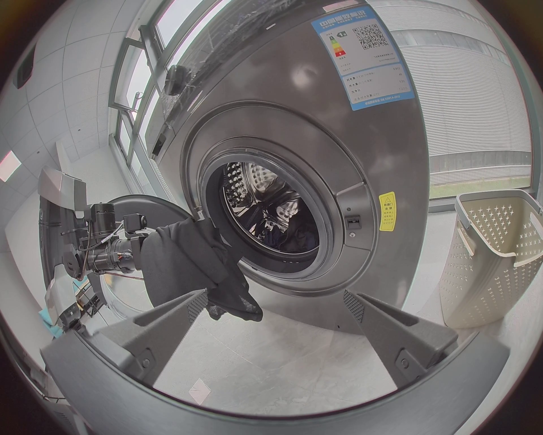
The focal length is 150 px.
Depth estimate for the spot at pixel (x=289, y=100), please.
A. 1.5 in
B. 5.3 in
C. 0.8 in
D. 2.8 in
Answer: B.
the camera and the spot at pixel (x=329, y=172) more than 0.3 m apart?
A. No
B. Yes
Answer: A.
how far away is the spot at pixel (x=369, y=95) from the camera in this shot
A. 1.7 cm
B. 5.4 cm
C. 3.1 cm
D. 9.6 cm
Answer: D.
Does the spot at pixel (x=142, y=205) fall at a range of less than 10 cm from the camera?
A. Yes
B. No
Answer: B.
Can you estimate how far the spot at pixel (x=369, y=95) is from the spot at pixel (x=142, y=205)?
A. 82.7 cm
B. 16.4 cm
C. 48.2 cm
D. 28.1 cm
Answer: C.
